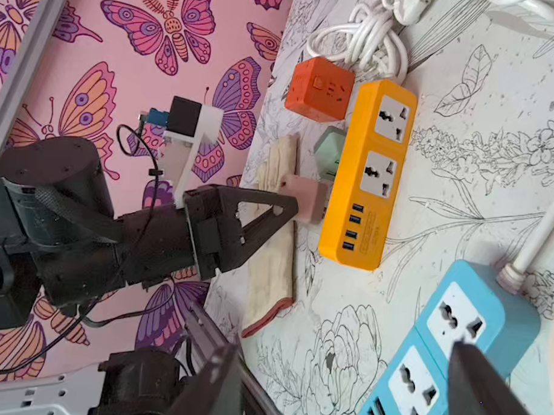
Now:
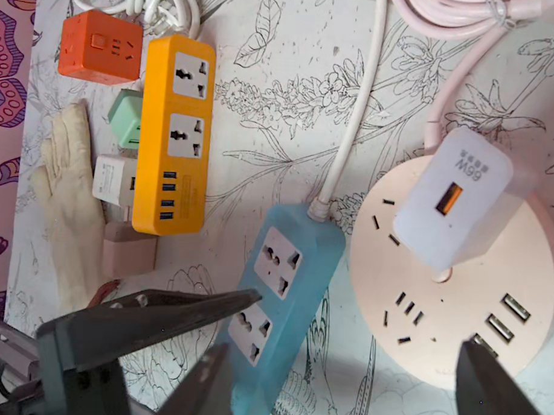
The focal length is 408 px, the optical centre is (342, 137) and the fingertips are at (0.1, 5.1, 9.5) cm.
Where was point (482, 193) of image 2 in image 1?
out of view
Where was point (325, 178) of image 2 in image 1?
[522, 245]
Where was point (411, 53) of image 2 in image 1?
out of view
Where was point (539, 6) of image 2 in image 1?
out of view
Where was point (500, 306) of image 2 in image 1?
out of view
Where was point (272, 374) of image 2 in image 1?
out of view
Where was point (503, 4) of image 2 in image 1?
out of view
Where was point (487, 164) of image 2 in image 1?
out of view
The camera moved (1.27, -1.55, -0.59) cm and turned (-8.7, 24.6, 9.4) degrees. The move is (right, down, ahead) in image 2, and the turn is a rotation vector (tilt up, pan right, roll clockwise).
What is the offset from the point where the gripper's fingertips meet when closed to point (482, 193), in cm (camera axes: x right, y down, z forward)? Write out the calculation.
In image 1: out of view, so can't triangulate
Depth ≈ 15.1 cm
Right of the camera ≈ 5.2 cm
Down from the camera ≈ 1.9 cm
From the fingertips = (right, down, depth) − fingertips = (5.2, 1.9, 15.1) − (0.1, 5.1, 9.5) = (5.1, -3.2, 5.6) cm
Between the fingers? no
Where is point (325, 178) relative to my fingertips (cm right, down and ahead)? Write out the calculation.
In image 1: (522, 245)
Lens distortion: small
Without the rotation = (522, 245) rotated by (8.7, -24.6, -9.4) degrees = (343, 160)
Parallax in x = 343 − 325 = 18 px
Pixels from centre = 343 − 342 = 1 px
Depth = (focal length × move right − pixels from centre × move ahead) ÷ parallax = (408 × 1.27 − 1 × (-0.59)) ÷ 18 = (518.16 − (-0.59)) ÷ 18 = 518.75 ÷ 18 = 28.8 cm
Right of the camera ≈ -1.2 cm
Down from the camera ≈ 2.7 cm
From the fingertips = (right, down, depth) − fingertips = (-1.2, 2.7, 28.8) − (0.1, 5.1, 9.5) = (-1.3, -2.4, 19.3) cm
Between the fingers? no
